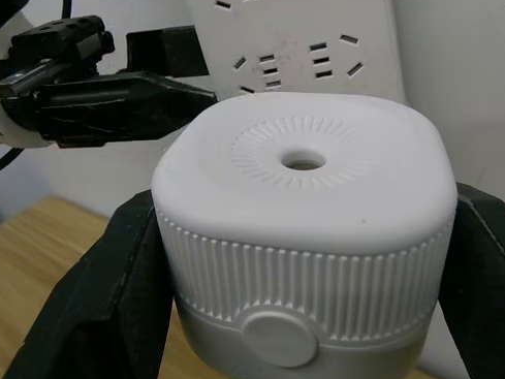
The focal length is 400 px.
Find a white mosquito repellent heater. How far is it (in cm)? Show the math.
Pixel: (304, 204)
Opposite edges: (158, 214), (443, 263)
Size in pixels = sqrt((443 - 158)**2 + (263 - 214)**2) = 289 px
Real size ~ 5.0 cm
Distance from the camera = focal length * real size / size in pixels = 400 * 5.0 / 289 = 6.9 cm
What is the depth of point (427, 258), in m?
0.07
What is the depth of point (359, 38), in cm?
16.3
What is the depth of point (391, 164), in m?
0.08
